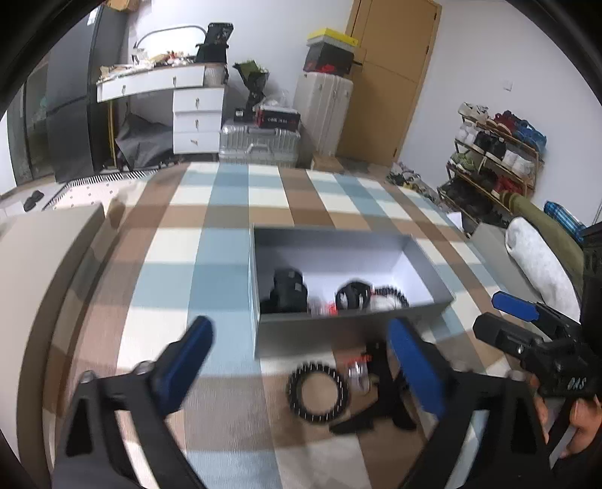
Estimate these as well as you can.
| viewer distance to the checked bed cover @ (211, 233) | 28 centimeters |
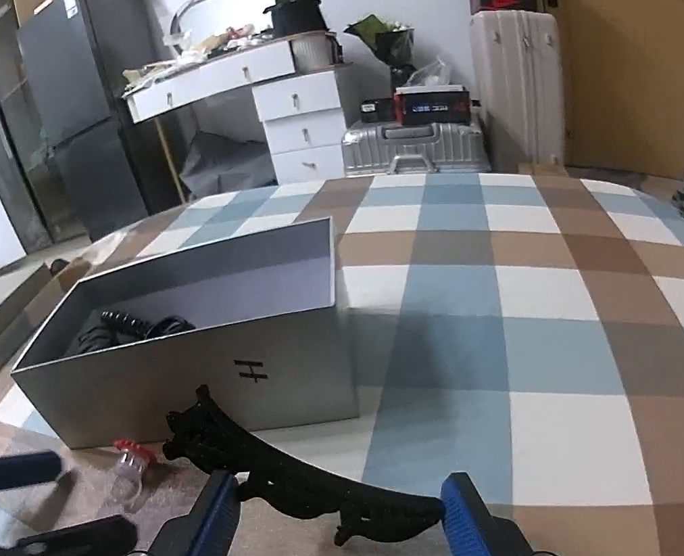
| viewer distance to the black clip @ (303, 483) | 11 centimeters |
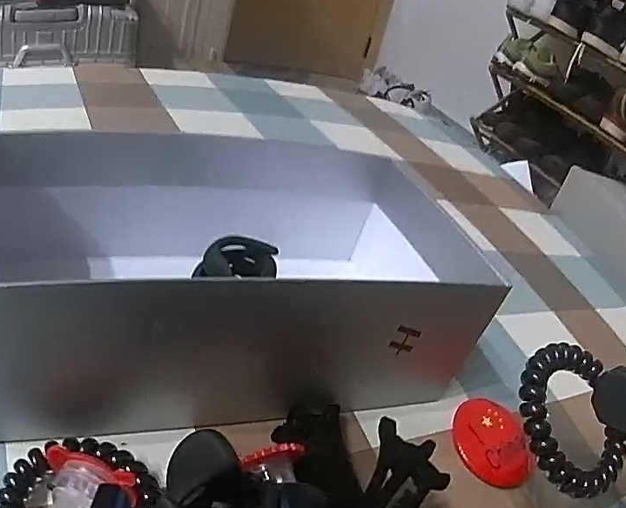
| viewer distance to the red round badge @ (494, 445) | 21 centimeters |
